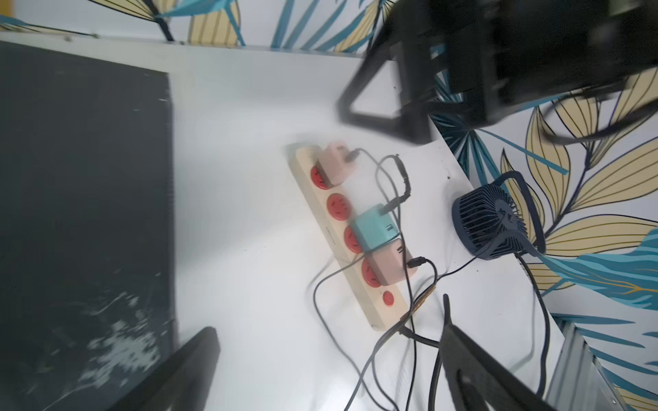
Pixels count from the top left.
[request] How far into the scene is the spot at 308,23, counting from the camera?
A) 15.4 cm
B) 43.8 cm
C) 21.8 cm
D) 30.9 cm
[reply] B)
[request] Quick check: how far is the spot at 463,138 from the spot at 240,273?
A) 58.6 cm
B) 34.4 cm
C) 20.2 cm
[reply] A)
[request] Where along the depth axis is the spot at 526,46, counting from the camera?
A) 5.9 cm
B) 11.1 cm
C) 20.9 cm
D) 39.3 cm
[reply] B)
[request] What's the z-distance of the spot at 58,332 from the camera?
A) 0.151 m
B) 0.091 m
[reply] A)
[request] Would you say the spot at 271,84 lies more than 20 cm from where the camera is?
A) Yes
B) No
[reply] A)
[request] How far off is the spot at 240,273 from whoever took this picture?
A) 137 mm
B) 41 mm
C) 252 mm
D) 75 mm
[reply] C)
